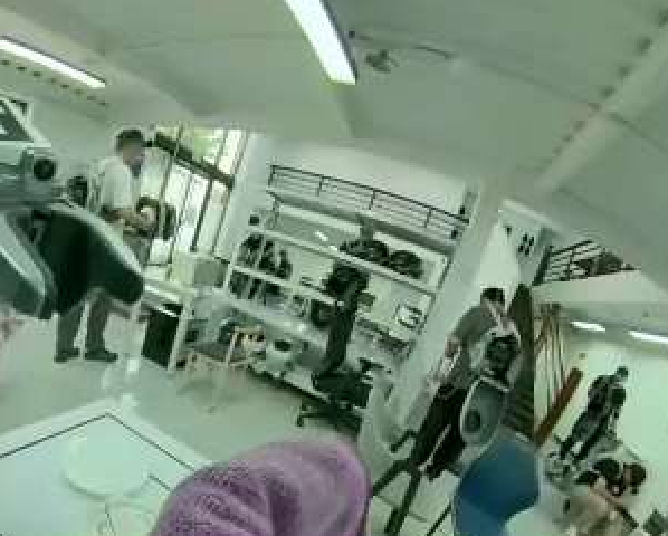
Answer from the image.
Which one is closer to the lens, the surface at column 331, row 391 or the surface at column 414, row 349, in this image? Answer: the surface at column 331, row 391
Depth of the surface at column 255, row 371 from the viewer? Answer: approximately 3.67 m
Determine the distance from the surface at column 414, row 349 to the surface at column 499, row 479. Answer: approximately 1.93 m
